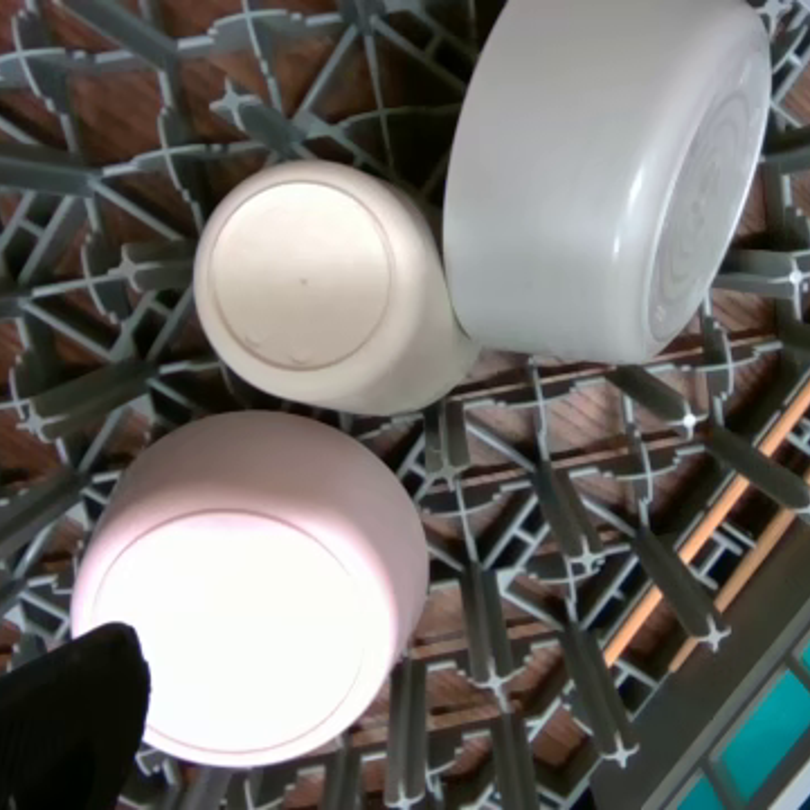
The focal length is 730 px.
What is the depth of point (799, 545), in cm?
30.1
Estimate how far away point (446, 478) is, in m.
0.275
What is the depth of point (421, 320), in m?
0.184
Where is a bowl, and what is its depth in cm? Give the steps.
Position in the image: (255, 561)
Opposite edges: (167, 752), (329, 428)
Apparent span = √((329 − 167)² + (752 − 428)²) = 362 px
Real span ≈ 11.3 cm
Depth = focal length × real span / apparent span = 730 × 11.3 / 362 = 22.8 cm
